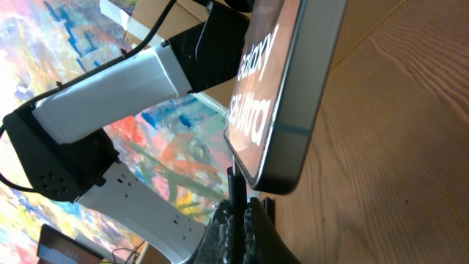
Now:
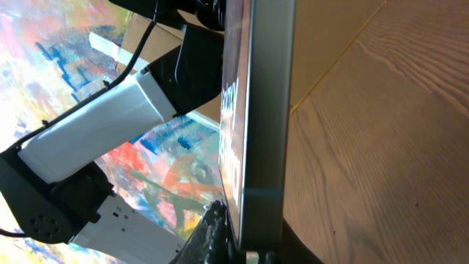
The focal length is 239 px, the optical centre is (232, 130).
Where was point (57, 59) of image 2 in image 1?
[64, 21]
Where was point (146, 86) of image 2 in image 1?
[165, 59]
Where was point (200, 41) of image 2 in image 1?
[224, 20]
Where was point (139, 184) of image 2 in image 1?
[136, 156]
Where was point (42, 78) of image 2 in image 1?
[47, 39]
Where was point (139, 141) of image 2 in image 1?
[140, 114]
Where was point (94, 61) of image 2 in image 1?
[103, 27]
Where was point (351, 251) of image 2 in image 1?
[338, 238]
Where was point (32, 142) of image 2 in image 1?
[46, 102]
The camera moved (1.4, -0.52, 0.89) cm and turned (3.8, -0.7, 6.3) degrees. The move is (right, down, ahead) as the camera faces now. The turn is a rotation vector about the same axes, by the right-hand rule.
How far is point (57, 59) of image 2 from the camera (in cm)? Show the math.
In image 1: (64, 21)
Lens distortion: small
Without the rotation = (64, 21) rotated by (-3.8, 0.7, -6.3) degrees = (63, 58)
Parallax in x = 63 - 57 = 6 px, too small to triangulate
Estimated depth: about 83.5 cm
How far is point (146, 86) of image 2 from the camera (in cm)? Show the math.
In image 1: (165, 59)
Lens distortion: small
Without the rotation = (165, 59) rotated by (-3.8, 0.7, -6.3) degrees = (163, 84)
Parallax in x = 163 - 146 = 17 px
Pixels from centre = 163 - 232 = -69 px
Depth = (focal length * move right - pixels from centre * move ahead) / parallax = (239 * 1.4 - (-69) * 0.89) / 17 = (334.6 - (-61.41)) / 17 = 396.01 / 17 = 23.3 cm
